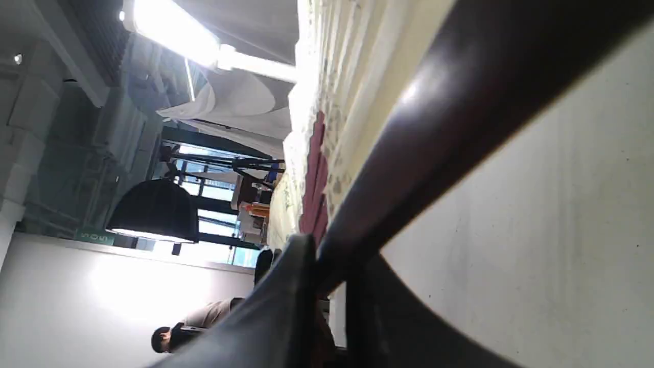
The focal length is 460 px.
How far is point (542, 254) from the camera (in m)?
0.394
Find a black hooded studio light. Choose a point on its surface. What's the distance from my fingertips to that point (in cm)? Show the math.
Where the fingertips would meet: at (329, 268), depth ~ 12.1 cm
Black hooded studio light: at (155, 212), depth ~ 363.4 cm
Forward = object depth - fingertip depth = 363.4 - 12.1 = 351.3 cm
Right of the fingertips ~ -136.9 cm
Down from the fingertips ~ 41.4 cm
Distance = sqrt(forward**2 + right**2 + down**2) = sqrt(351.3**2 + (-136.9)**2 + 41.4**2) = 379.3 cm
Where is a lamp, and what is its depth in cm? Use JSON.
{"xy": [155, 18], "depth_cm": 39.8}
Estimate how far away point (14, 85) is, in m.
3.732
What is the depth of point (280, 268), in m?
0.095
